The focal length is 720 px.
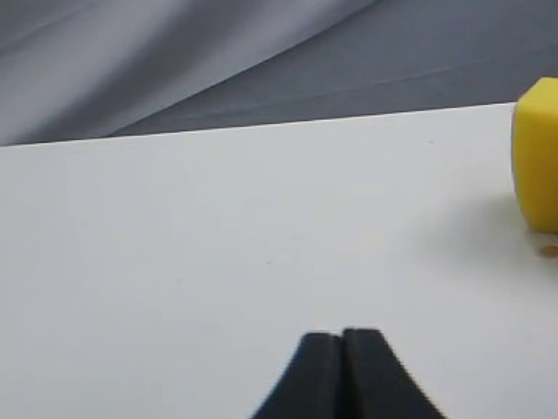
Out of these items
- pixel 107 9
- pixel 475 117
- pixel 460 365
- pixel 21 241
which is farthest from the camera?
pixel 107 9

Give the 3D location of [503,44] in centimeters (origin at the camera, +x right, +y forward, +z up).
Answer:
(36.1, 114.0, 26.6)

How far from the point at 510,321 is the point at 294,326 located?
0.117 m

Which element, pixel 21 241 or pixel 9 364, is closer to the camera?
pixel 9 364

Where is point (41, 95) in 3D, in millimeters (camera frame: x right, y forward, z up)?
(-388, 1228, 187)

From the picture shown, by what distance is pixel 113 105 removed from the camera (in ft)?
4.070

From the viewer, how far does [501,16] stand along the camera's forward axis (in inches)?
43.80

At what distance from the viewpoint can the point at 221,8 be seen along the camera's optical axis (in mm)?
1150

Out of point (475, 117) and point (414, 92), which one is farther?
point (414, 92)

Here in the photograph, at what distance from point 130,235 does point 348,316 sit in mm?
173

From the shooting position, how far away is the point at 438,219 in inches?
18.40

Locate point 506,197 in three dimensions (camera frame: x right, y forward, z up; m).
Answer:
(0.156, 0.484, 0.008)

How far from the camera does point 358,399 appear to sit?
0.304ft

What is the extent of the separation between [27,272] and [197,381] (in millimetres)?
167

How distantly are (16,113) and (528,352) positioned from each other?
106.9cm

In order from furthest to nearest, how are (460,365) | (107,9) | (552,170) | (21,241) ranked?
(107,9)
(21,241)
(552,170)
(460,365)

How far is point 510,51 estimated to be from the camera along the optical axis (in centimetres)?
114.5

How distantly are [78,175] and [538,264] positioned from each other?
34.8 centimetres

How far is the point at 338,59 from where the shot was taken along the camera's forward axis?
1.179 meters

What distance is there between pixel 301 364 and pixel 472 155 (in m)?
0.467

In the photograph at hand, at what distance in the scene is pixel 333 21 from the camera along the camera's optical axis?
3.768 ft

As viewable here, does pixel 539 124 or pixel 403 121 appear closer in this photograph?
pixel 539 124

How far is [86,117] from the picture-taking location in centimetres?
124.8
